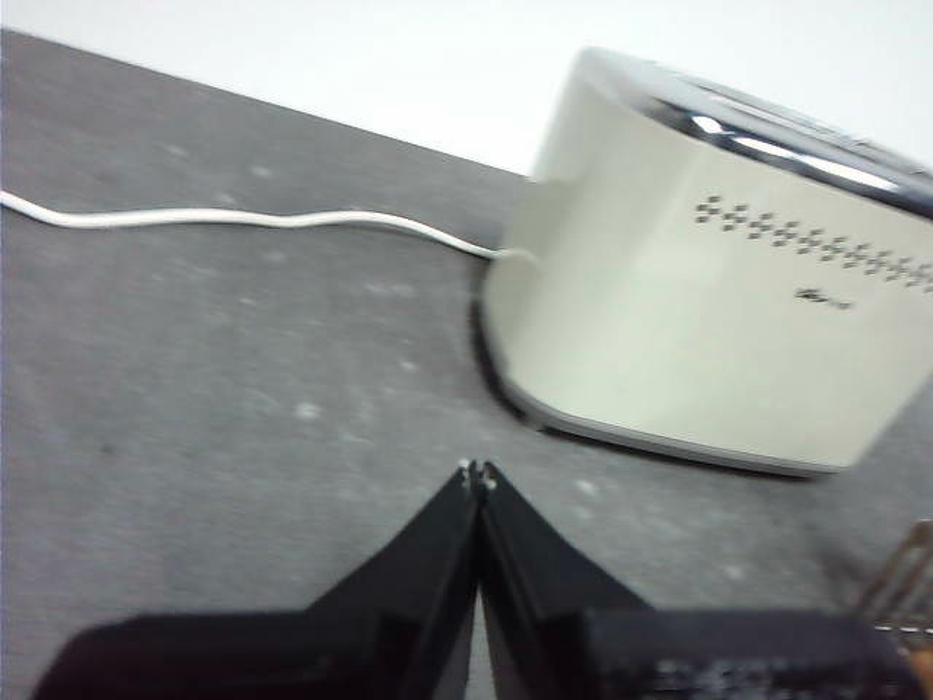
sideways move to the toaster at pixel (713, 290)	right by 11.0 centimetres
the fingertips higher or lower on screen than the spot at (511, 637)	higher
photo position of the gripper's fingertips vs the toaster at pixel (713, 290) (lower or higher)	lower
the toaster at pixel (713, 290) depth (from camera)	30.8 centimetres
